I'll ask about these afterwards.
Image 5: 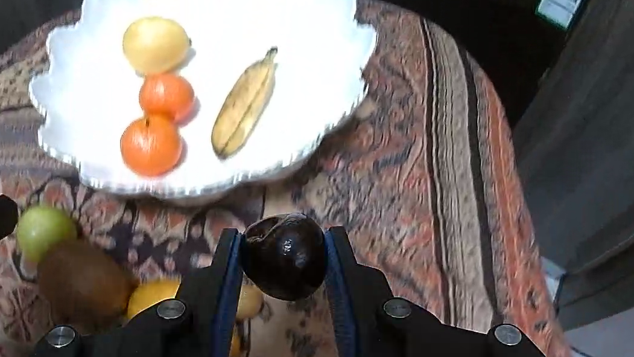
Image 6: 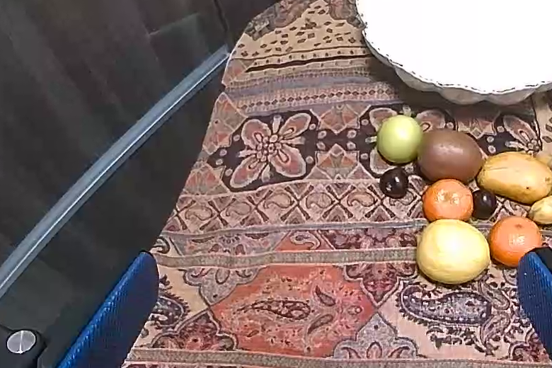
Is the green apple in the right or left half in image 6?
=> right
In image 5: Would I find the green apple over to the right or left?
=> left
